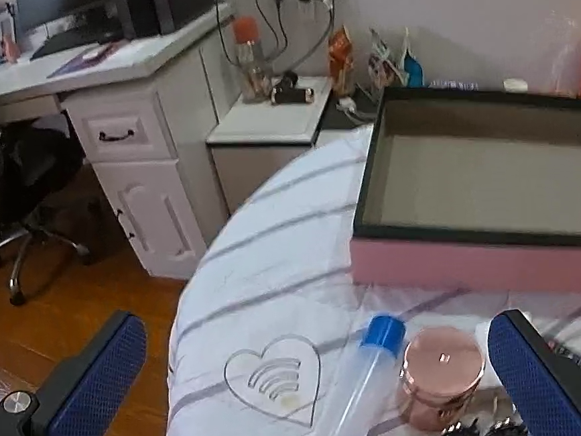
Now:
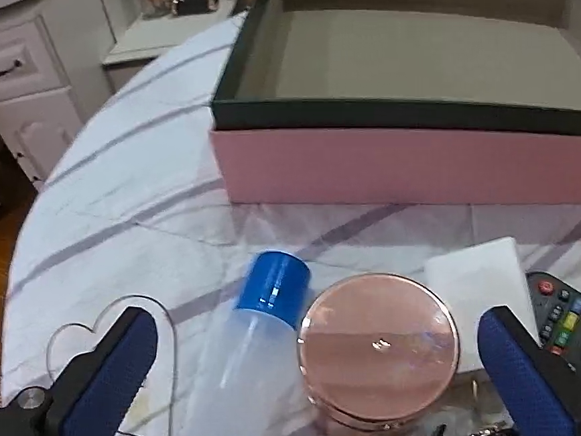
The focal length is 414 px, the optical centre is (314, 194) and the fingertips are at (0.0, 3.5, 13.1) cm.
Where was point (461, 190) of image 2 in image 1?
[504, 282]
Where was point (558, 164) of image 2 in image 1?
[567, 266]
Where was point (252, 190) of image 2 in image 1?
[370, 276]
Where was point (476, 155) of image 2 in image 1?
[512, 260]
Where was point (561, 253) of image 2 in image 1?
[566, 325]
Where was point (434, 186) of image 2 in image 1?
[487, 280]
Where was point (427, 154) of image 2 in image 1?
[482, 259]
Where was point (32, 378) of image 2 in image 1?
[210, 385]
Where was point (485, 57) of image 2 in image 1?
[533, 181]
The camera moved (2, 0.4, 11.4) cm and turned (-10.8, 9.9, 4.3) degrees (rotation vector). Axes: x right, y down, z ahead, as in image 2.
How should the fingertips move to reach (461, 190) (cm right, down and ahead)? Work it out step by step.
Match in image 1: (504, 282)
Lens distortion: too large to triangulate
Depth ≈ 18.8 cm
Right of the camera ≈ 7.0 cm
Down from the camera ≈ -0.2 cm
Offset = (right, down, depth) - fingertips = (7.0, -0.2, 18.8) - (0.0, 3.5, 13.1) = (7.0, -3.7, 5.7) cm
Between the fingers? no
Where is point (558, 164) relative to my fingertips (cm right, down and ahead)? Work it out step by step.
Match in image 1: (567, 266)
Lens distortion: too large to triangulate
Depth ≈ 17.0 cm
Right of the camera ≈ 11.5 cm
Down from the camera ≈ -1.4 cm
Offset = (right, down, depth) - fingertips = (11.5, -1.4, 17.0) - (0.0, 3.5, 13.1) = (11.5, -4.9, 3.9) cm
Between the fingers? no
